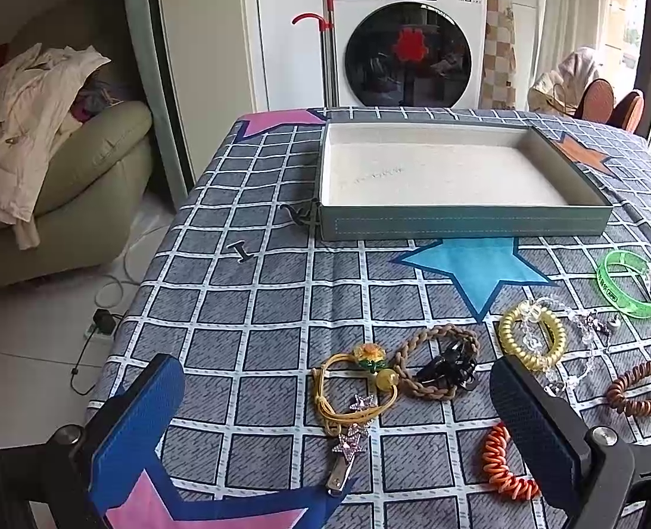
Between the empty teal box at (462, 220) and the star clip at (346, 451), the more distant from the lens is the empty teal box.
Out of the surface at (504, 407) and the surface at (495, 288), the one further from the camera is the surface at (495, 288).
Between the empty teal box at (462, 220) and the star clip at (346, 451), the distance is 20.7 cm.
